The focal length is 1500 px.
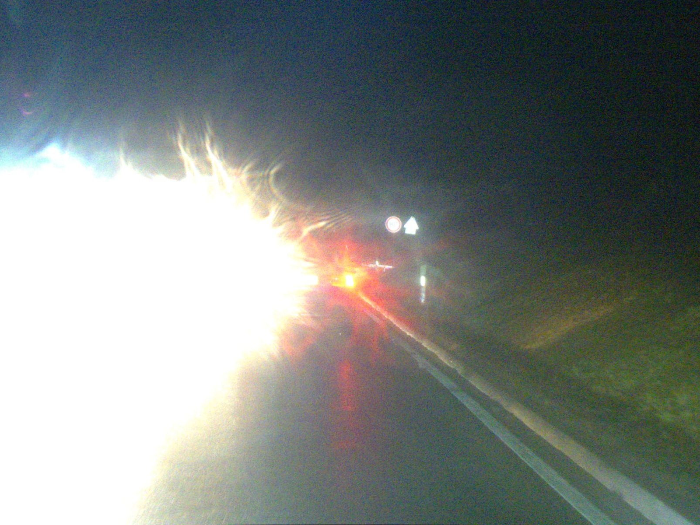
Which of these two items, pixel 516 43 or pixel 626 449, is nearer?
pixel 626 449

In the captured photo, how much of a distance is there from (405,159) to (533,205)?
39.4 feet

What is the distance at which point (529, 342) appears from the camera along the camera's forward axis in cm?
2199

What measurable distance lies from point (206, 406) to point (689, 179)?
13279mm

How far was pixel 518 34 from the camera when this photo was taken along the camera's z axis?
35.9 metres

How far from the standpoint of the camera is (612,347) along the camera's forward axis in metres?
17.7

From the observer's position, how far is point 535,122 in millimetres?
39464

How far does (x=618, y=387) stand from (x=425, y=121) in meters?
42.3

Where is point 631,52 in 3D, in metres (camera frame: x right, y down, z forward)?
(5.35, -3.96, 28.53)

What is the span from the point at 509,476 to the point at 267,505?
1999 mm

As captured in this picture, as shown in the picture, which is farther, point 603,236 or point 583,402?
point 603,236

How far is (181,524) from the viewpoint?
803 cm

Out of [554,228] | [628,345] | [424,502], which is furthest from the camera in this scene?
[554,228]

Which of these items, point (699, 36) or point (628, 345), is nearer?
point (628, 345)

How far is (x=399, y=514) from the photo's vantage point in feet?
27.7

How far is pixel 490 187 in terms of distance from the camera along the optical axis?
56468 millimetres

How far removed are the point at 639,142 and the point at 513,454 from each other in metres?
20.3

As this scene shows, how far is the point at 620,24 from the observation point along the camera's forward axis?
29.8 m

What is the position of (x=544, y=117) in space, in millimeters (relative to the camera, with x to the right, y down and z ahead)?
(4992, -3692, 38383)

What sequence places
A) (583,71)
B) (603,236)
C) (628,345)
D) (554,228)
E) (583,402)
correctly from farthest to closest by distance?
(554,228) > (583,71) > (603,236) > (628,345) > (583,402)

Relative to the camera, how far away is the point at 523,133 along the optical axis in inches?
1819

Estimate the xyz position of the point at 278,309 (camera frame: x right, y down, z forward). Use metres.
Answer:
(-1.07, 0.71, 22.56)

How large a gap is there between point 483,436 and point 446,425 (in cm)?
93
